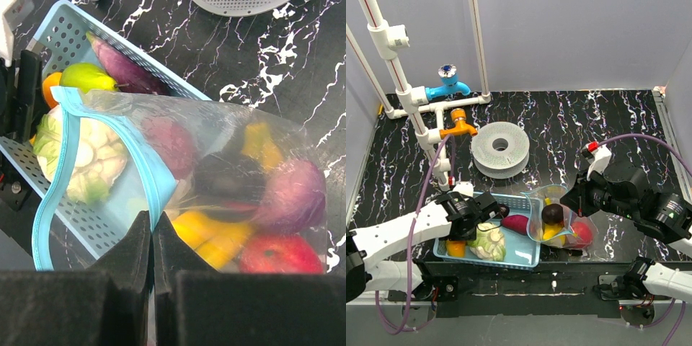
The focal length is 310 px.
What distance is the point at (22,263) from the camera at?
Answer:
477 millimetres
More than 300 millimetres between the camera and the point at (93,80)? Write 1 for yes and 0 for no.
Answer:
1
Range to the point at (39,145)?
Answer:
364 millimetres
